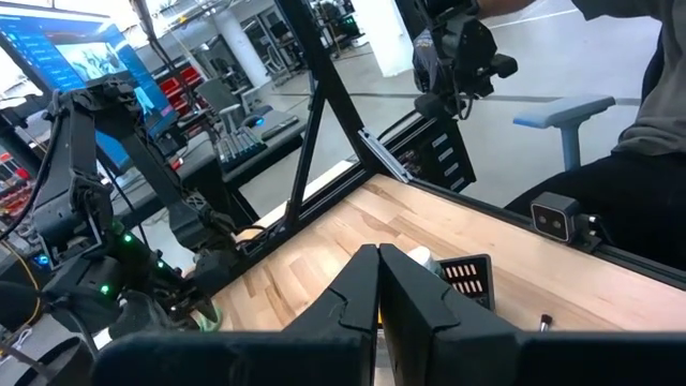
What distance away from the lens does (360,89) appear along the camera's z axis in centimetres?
467.6

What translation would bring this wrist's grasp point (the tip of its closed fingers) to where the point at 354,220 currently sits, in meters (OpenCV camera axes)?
(0.005, 0.027, 0.559)

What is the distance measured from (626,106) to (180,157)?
7.460 ft

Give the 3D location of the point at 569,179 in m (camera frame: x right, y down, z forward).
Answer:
(0.454, -0.034, 0.699)

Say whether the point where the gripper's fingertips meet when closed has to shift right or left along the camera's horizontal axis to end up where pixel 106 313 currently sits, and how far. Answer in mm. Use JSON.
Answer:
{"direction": "left", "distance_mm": 278}

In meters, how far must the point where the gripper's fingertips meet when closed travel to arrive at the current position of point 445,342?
0.054

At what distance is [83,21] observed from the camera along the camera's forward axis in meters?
1.039

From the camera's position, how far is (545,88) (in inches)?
99.34

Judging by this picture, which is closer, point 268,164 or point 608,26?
point 268,164

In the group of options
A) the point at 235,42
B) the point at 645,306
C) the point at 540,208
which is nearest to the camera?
the point at 645,306

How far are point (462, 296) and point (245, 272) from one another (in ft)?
2.240

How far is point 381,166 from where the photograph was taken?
761 mm

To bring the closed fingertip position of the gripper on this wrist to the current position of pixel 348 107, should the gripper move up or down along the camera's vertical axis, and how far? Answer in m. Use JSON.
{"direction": "up", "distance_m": 0.201}

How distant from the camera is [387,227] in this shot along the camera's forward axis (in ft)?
1.963

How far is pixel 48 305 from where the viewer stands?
1.221 feet

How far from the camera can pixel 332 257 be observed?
60.4 centimetres

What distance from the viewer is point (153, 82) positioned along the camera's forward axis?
4.519 ft

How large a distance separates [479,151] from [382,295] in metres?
2.334

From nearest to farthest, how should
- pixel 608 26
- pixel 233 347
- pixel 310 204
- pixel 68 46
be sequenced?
pixel 233 347 < pixel 310 204 < pixel 68 46 < pixel 608 26

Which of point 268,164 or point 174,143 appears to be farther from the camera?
point 174,143

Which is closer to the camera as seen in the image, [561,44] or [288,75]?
[561,44]

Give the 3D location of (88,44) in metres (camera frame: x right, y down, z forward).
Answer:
(-0.753, -0.444, 1.004)

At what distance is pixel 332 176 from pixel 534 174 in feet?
4.647

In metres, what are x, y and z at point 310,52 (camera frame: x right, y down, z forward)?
(-0.067, -0.270, 0.648)

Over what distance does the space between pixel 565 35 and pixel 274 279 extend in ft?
11.859

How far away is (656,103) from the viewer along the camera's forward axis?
24.63 inches

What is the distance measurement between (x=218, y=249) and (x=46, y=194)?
0.299 m
